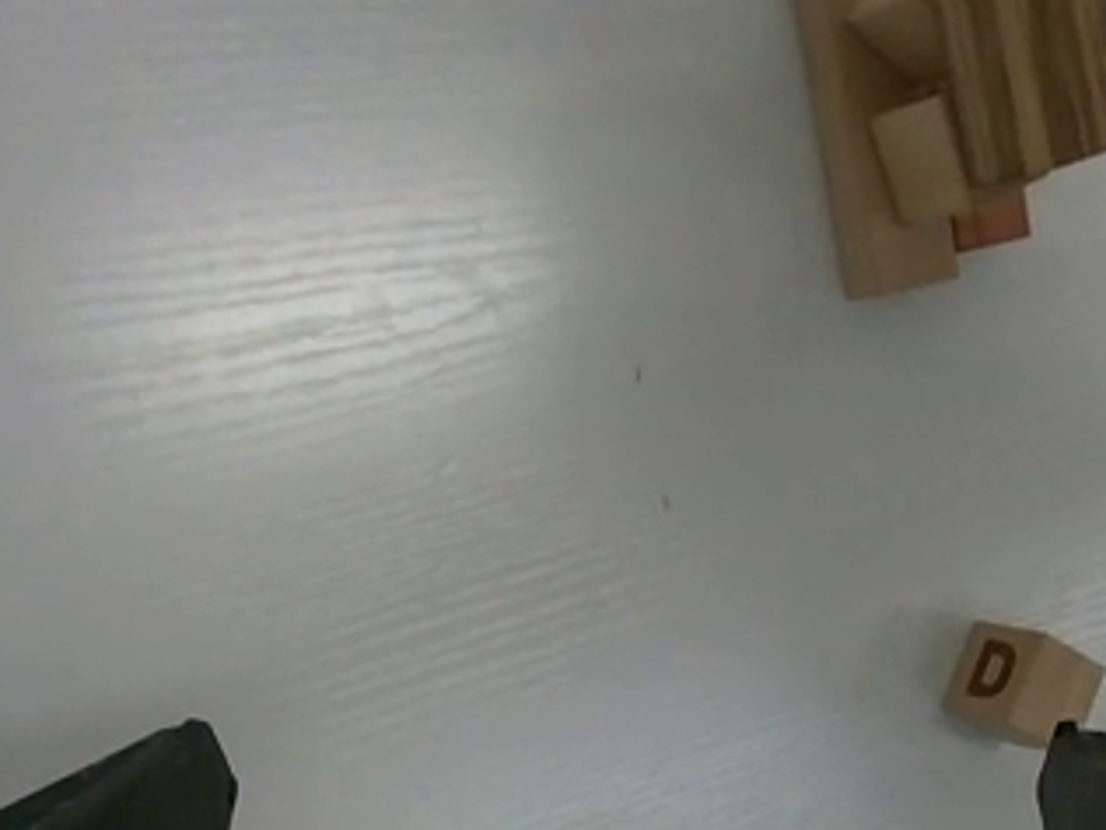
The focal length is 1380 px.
The width of the tan cube seen at (1020,684) is 0.041 metres.
Measured from the camera, the tan cube seen at (1020,684) is 0.398 metres away.
